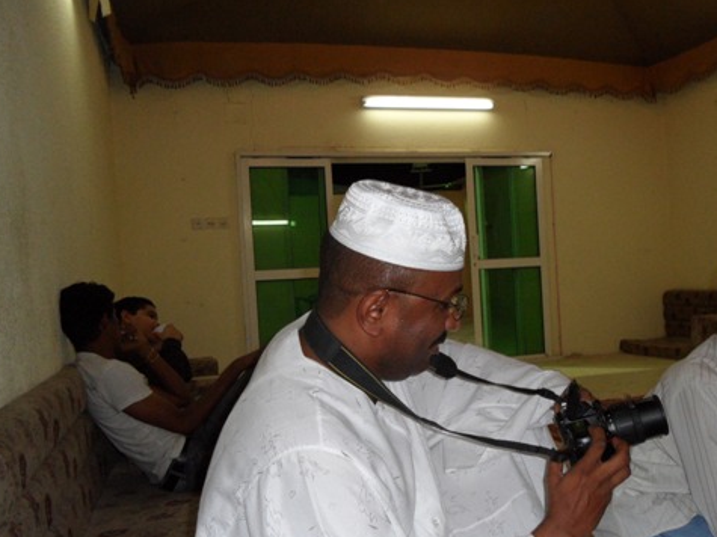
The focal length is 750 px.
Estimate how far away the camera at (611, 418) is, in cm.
112.0
